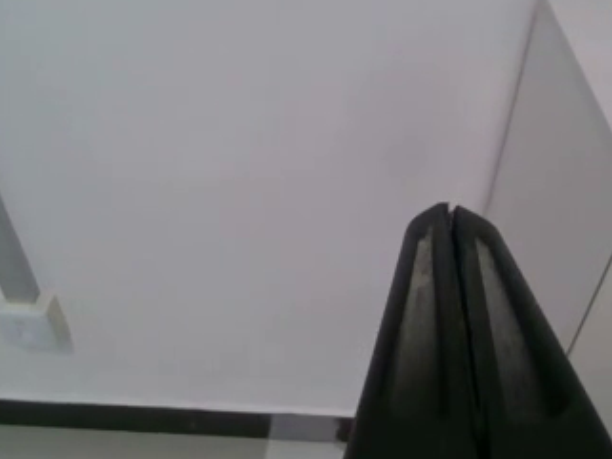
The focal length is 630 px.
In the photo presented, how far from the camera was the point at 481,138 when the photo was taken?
2.202 ft

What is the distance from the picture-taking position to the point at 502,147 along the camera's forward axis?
0.67 metres

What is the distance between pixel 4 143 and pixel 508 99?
0.56m

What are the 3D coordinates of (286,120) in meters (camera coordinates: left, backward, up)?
(0.020, -0.685, 0.118)

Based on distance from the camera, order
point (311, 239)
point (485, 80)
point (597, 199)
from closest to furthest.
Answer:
point (597, 199), point (485, 80), point (311, 239)

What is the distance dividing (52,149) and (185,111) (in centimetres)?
16.4

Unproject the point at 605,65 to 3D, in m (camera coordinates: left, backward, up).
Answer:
(-0.221, -0.435, 0.123)

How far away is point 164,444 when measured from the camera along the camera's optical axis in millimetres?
1065

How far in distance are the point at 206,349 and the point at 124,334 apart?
0.385 feet

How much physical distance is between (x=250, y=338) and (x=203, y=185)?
275mm

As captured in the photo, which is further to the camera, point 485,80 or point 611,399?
point 485,80

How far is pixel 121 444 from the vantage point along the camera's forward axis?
3.495ft

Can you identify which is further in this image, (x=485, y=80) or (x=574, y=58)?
(x=485, y=80)

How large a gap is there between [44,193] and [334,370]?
1.554 feet

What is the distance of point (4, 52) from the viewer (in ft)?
2.19

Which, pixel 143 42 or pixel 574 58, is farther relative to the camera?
pixel 143 42

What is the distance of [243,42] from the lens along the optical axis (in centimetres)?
63.4

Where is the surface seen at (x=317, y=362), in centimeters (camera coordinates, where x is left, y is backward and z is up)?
(-1.7, -94.7, -20.6)

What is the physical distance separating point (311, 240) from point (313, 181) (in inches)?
3.56

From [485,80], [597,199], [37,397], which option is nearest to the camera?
[597,199]

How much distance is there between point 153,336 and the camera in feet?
3.05

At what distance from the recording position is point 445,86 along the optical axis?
2.099 ft

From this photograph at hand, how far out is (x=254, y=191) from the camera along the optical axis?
0.75 m
